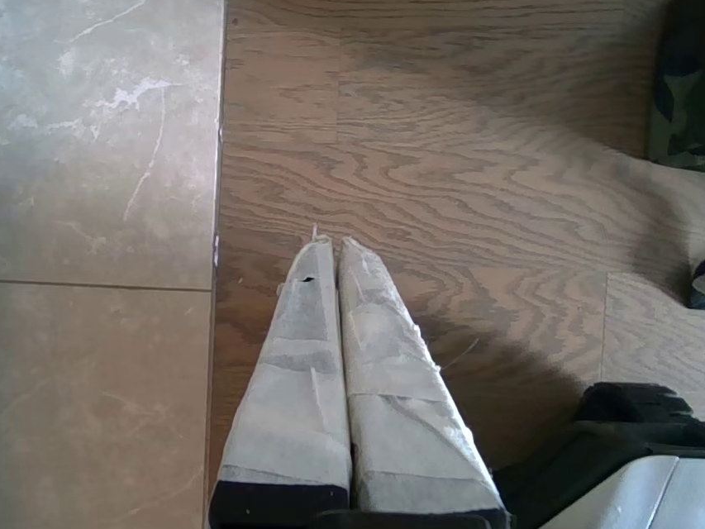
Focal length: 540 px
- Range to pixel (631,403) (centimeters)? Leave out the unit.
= 53
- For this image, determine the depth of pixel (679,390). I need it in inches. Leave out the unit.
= 25
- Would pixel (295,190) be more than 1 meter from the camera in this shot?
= no
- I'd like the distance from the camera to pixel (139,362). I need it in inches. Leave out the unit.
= 23
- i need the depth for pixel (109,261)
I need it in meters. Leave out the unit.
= 0.57
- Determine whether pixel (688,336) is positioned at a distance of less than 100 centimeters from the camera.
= yes
